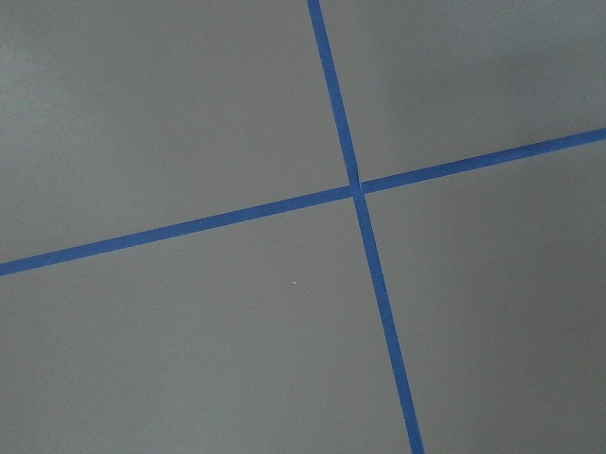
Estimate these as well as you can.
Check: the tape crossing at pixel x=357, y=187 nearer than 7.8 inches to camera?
no
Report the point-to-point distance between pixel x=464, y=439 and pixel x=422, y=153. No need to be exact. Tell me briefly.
roughly 9 inches
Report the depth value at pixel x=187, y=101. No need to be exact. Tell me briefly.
14 inches or so.
